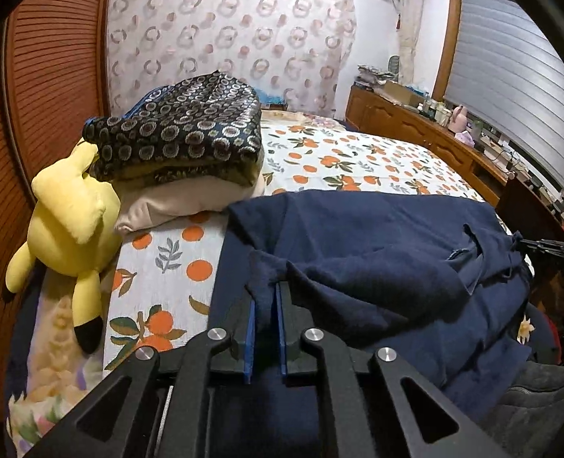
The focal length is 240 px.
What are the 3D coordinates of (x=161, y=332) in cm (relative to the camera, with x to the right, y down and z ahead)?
(-8.1, 7.0, 13.4)

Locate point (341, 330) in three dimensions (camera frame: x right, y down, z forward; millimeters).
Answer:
(37, 62, 132)

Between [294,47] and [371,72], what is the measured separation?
736mm

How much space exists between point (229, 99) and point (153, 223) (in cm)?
24.8

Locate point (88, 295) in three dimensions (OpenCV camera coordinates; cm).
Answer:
(-35.3, 12.3, 31.2)

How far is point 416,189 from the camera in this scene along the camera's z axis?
352 millimetres

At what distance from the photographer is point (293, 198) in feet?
0.709

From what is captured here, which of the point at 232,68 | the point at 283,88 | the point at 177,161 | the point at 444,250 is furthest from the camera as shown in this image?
the point at 283,88

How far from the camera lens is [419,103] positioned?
152.5cm

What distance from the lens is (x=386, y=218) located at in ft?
0.794

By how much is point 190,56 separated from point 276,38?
2.471ft

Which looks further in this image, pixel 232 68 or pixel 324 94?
pixel 324 94

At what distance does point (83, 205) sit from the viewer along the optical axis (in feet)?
0.974

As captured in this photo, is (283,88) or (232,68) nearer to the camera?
(232,68)

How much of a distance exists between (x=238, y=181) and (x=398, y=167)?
329mm

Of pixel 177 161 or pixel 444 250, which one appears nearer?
pixel 177 161

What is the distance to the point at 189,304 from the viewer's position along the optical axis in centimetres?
15.5

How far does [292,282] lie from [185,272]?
3.63 inches

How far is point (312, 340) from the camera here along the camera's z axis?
7.1 centimetres

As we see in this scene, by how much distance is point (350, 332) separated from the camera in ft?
0.432

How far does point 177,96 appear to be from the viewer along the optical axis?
0.961ft

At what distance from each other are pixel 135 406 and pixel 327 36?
2.426 meters

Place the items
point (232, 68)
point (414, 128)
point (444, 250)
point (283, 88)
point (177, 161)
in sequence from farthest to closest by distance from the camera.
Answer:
point (283, 88), point (232, 68), point (414, 128), point (444, 250), point (177, 161)
